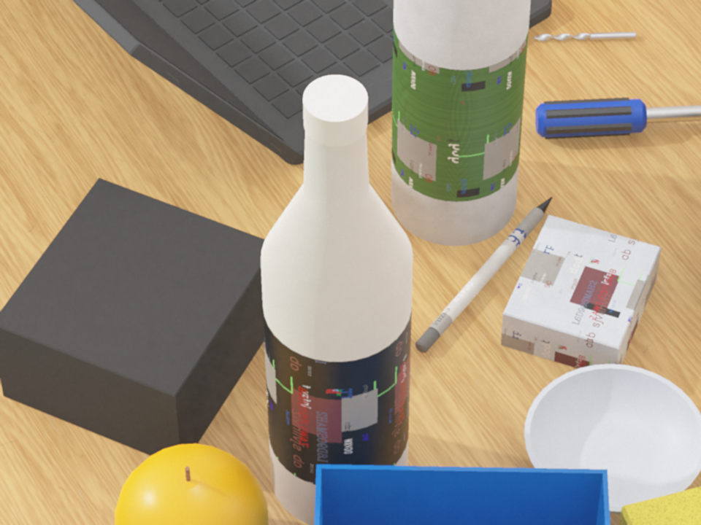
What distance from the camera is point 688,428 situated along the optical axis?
1.417 m

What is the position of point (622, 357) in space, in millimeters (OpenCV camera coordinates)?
(156, 54, 1462)

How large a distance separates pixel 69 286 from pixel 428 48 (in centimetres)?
23.9

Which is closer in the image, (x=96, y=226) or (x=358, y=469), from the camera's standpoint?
(x=358, y=469)

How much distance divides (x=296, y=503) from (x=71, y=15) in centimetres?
42.1

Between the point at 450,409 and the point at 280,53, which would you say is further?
the point at 280,53

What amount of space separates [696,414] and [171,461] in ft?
0.972

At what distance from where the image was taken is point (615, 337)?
1.441 meters

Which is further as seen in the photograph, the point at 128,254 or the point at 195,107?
the point at 195,107

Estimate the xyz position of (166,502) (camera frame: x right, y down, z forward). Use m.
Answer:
(-0.095, 0.124, 1.318)

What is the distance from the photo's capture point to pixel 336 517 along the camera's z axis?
1.357 meters

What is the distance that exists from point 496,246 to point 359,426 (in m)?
0.237

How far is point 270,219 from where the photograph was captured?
1.539 m

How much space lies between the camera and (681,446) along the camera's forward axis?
1.417 meters

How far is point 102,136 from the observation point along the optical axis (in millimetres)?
1583

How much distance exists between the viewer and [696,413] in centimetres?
141.4

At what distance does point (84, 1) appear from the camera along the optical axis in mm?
1413
